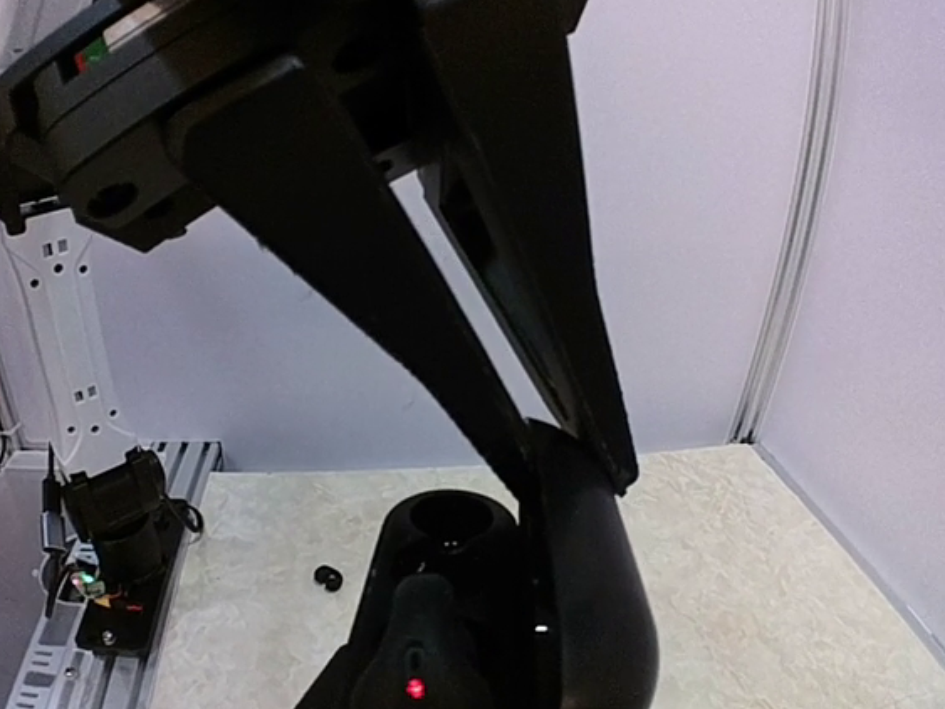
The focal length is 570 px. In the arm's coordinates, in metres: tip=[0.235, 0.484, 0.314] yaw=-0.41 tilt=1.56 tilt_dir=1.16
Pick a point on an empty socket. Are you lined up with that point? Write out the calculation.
Empty socket: pixel (447, 528)
Where the gripper would land, going straight down: (464, 670)
Gap right in the picture ≈ -0.004 m
Gap up in the picture ≈ 0.018 m
Picture right, in the arm's axes = (cos(yaw), sin(yaw)) = (cos(-0.41), sin(-0.41)) = (0.917, -0.399)
Picture up, in the arm's axes = (-sin(yaw), cos(yaw)) = (0.399, 0.917)
Move = gap right × picture right + gap up × picture up = -0.004 × (0.917, -0.399) + 0.018 × (0.399, 0.917) = (0.004, 0.018) m
Goal = tip + move = (0.235, 0.484) + (0.004, 0.018) = (0.239, 0.502) m
Distance to move = √(0.004² + 0.018²) = 0.018 m
Lined up (within 0.02 m)? 0.018 < 0.02, so yes
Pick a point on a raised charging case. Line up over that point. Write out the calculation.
Raised charging case: pixel (472, 645)
Where the gripper would land, going straight down: (464, 670)
Gap right in the picture ≈ 0.000 m
Gap up in the picture ≈ -0.012 m (measured parallel to the ground, though from here the point appears above the landing spot)
Picture right, in the arm's axes = (cos(yaw), sin(yaw)) = (cos(-0.41), sin(-0.41)) = (0.917, -0.399)
Picture up, in the arm's axes = (-sin(yaw), cos(yaw)) = (0.399, 0.917)
Move = gap right × picture right + gap up × picture up = 0.000 × (0.917, -0.399) + (-0.012) × (0.399, 0.917) = (-0.005, -0.011) m
Goal = tip + move = (0.235, 0.484) + (-0.005, -0.011) = (0.230, 0.473) m
Distance to move = √((-0.005)² + (-0.011)²) = 0.012 m
Lined up to begin with (within 0.02 m)? 0.012 < 0.02, so yes
